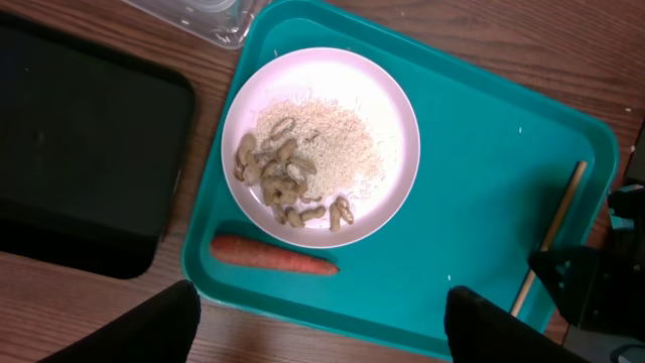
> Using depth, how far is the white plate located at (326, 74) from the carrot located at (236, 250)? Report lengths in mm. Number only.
185
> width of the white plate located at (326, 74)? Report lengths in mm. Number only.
186
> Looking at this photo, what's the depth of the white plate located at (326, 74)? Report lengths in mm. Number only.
307
